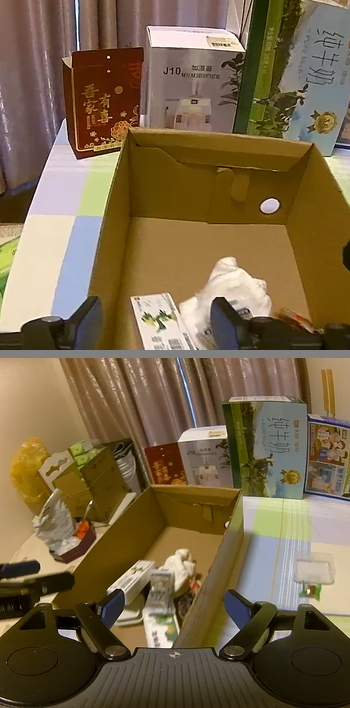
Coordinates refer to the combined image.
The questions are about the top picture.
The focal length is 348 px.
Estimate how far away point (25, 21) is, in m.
1.198
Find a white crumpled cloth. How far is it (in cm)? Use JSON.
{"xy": [233, 283], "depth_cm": 30.6}
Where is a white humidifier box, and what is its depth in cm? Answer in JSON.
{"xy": [193, 83], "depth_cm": 47.2}
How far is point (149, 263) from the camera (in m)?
0.394
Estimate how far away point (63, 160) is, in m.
0.535
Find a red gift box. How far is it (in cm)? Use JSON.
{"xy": [107, 102], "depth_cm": 49.0}
